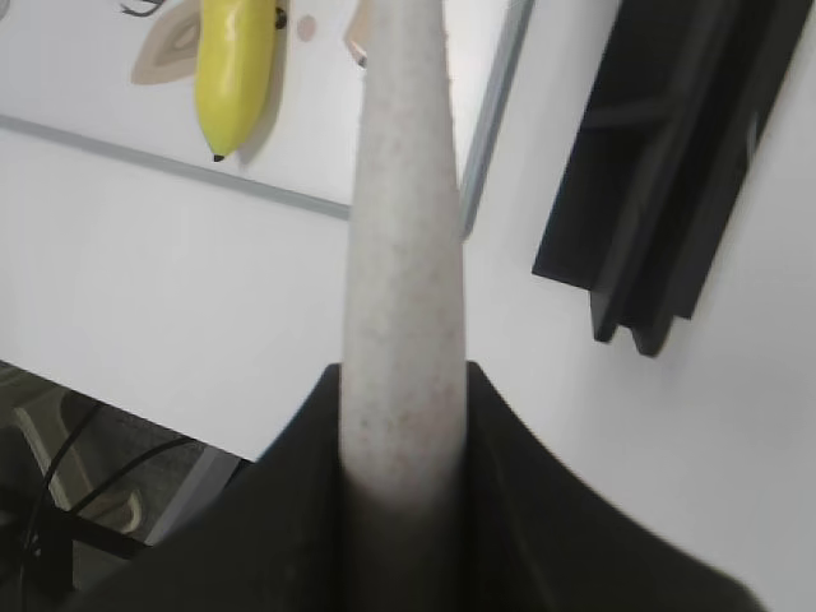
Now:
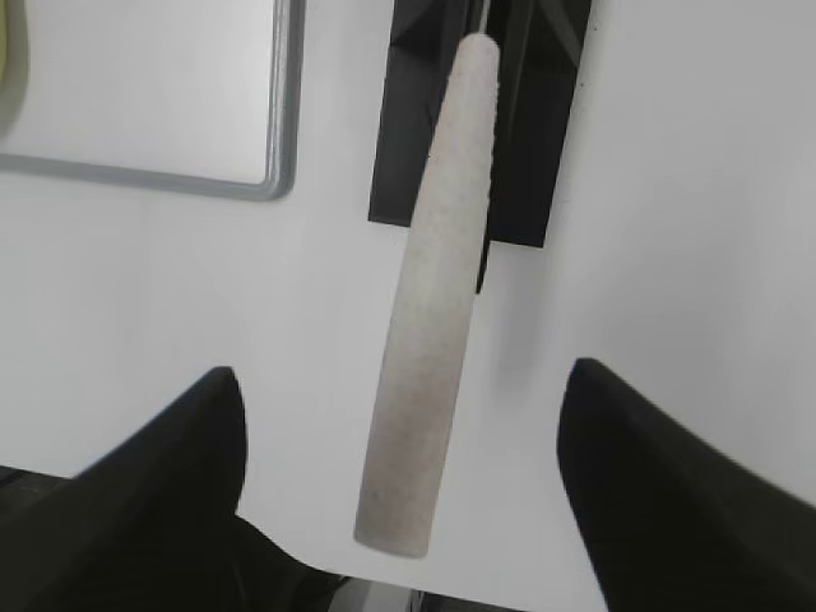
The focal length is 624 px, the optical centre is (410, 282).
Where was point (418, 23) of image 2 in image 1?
[618, 122]
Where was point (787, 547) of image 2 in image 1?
on the gripper
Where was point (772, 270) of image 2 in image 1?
out of view
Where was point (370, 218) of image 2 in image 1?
[534, 272]
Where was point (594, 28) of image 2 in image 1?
[768, 132]
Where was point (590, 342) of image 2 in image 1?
[726, 413]
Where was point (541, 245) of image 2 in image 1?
[690, 317]
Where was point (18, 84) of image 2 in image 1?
[263, 128]
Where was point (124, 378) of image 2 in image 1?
[300, 376]
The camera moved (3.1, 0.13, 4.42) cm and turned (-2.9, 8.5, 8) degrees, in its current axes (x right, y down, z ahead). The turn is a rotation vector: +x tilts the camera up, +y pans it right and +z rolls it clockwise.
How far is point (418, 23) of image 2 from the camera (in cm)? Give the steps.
In image 1: (618, 122)
Lens distortion: small
Corrected for the turn = (618, 122) rotated by (2.9, -8.5, -8) degrees = (496, 73)
Disparity in x = 496 - 418 = 78 px
Pixels from centre = 496 - 410 = 86 px
Depth = (focal length · move right - pixels from centre · move ahead) / disparity = (624 · 3.1 - 86 · 4.42) / 78 = (1934.4 - 380.12) / 78 = 1554.28 / 78 = 19.9 cm
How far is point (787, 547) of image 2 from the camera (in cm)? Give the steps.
In image 1: it moves with the camera, so can't triangulate
Estimated depth ≈ 6.4 cm
